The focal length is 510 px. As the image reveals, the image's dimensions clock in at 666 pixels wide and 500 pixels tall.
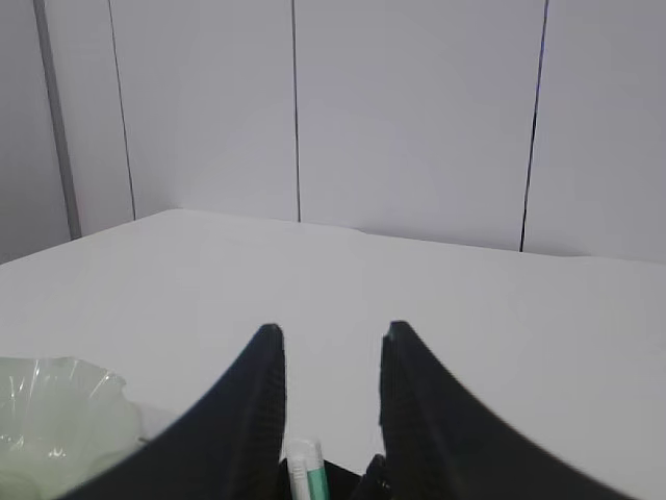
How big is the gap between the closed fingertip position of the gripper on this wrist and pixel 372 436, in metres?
0.30

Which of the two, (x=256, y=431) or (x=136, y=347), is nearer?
(x=256, y=431)

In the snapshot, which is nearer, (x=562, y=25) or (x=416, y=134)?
(x=562, y=25)

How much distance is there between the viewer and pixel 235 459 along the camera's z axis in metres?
0.07

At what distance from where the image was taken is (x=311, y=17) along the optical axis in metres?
0.83

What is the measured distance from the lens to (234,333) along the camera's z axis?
21.72 inches

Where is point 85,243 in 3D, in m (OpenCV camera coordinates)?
(-0.424, 0.022, 0.876)

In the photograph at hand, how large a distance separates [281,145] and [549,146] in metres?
0.45

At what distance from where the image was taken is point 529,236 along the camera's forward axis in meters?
0.81

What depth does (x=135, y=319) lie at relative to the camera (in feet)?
1.94

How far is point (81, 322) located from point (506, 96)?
64.2 centimetres

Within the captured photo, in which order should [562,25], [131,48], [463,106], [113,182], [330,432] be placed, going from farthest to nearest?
[113,182] > [131,48] > [463,106] > [562,25] > [330,432]

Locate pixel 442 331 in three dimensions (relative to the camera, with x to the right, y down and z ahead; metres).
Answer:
(0.116, 0.109, 0.548)

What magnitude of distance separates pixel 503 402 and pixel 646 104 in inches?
19.54

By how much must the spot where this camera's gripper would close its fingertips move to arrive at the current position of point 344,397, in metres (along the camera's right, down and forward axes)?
(0.010, 0.118, 0.317)

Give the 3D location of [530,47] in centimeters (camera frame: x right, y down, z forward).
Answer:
(27.5, -25.7, 72.4)

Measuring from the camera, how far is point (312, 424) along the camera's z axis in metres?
0.40

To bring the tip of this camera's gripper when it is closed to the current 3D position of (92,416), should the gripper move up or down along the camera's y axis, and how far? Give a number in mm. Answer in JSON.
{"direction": "down", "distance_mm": 106}

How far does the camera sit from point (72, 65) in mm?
1070

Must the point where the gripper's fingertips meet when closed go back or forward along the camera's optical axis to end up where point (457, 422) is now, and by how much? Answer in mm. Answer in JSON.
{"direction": "back", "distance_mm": 44}

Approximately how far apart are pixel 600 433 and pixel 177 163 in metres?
0.88

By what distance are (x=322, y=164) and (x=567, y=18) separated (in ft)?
1.42

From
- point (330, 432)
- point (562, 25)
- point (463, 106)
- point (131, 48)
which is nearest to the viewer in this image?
point (330, 432)

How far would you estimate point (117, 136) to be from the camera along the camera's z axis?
1083mm

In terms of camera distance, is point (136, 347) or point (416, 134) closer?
point (136, 347)

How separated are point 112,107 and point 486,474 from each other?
114.2 centimetres

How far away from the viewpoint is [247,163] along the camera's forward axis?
97.2 centimetres
